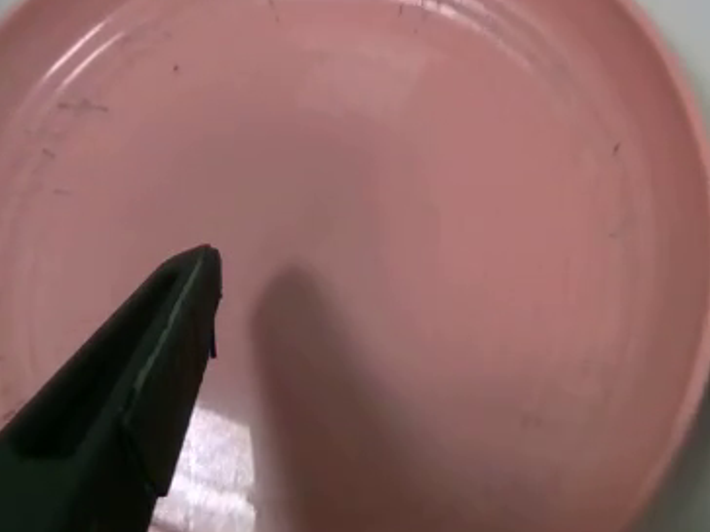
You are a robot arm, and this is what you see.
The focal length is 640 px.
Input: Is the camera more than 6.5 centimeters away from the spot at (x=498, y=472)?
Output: yes
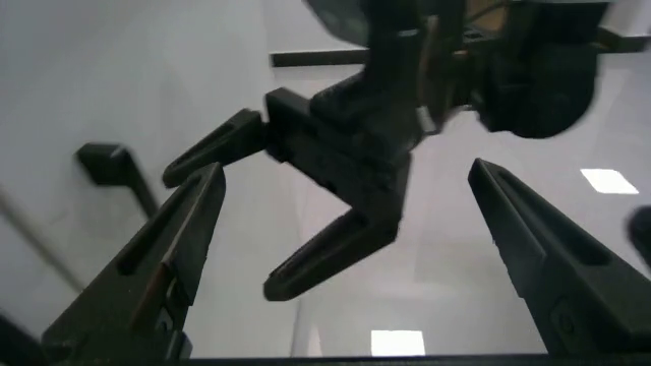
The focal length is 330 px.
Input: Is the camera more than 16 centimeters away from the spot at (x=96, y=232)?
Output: yes
